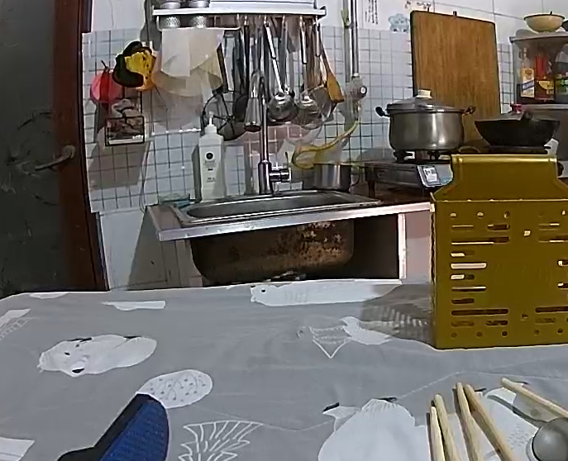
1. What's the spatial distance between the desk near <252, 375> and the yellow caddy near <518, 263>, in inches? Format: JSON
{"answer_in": 9.3}
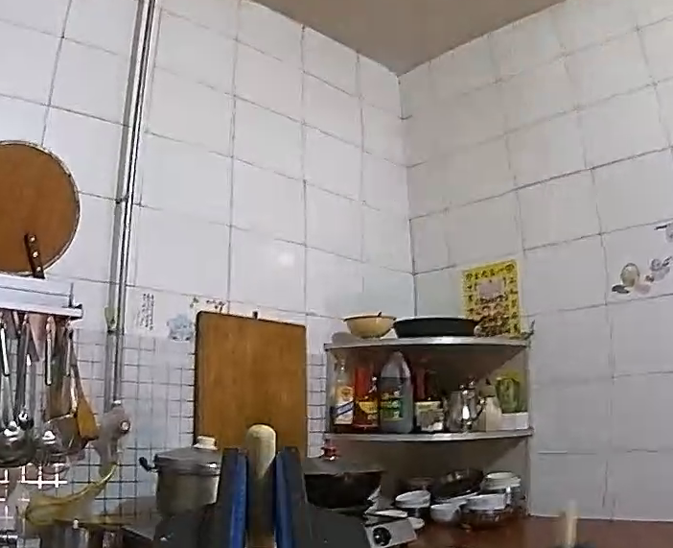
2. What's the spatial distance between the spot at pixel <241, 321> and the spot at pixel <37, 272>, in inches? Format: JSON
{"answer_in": 25.9}
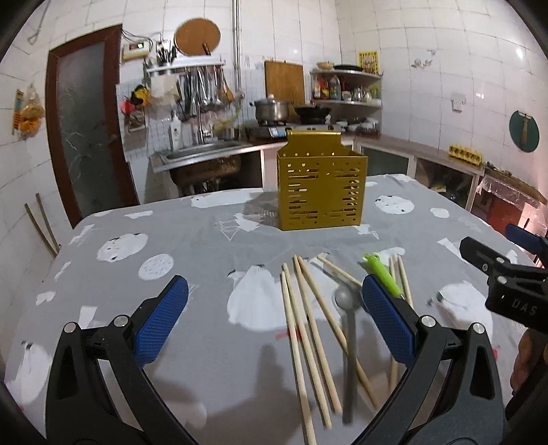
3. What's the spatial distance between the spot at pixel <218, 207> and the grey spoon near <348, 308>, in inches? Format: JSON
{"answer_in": 13.3}
